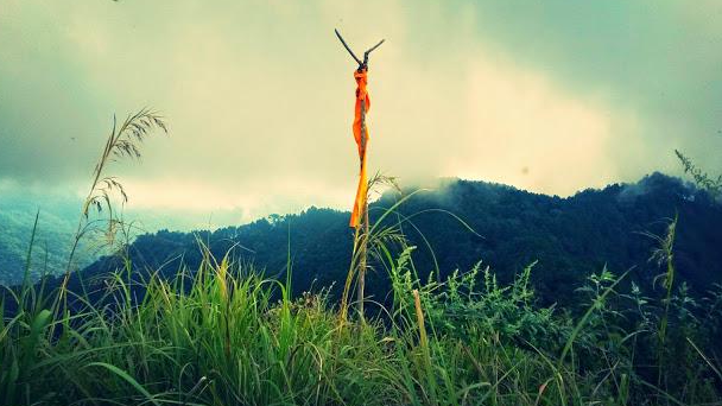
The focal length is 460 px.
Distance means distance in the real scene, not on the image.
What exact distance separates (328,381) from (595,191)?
5417 cm

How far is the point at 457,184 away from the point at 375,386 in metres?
34.1

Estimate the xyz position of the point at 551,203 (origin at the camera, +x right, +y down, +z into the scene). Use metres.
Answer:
(18.12, 0.06, 43.69)

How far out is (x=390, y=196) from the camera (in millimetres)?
3069

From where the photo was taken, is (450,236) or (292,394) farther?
(450,236)

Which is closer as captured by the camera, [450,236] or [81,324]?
[81,324]

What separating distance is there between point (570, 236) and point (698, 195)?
13.5 m

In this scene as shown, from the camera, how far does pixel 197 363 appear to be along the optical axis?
199 cm

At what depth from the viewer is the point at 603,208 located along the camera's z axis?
46.7 metres

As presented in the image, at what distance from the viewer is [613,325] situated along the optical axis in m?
3.86

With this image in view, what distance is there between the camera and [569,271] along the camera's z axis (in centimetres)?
2119

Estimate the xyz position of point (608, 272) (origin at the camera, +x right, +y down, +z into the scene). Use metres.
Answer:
(2.12, 0.60, 3.94)

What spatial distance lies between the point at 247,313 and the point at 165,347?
498 millimetres

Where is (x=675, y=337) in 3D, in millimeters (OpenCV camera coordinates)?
(2578, 1106, 3774)

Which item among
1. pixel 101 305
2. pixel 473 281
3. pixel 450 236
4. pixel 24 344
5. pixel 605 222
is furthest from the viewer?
pixel 605 222

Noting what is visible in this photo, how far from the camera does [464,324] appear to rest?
4.31 meters

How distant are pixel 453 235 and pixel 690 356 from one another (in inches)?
1103

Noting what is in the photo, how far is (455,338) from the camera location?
4.00 metres

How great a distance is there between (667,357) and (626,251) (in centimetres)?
4628

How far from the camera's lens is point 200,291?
94.8 inches

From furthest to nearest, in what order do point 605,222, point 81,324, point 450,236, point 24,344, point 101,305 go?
point 605,222 > point 450,236 > point 101,305 > point 81,324 > point 24,344

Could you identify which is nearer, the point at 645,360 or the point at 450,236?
the point at 645,360

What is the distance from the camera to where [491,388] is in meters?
1.48
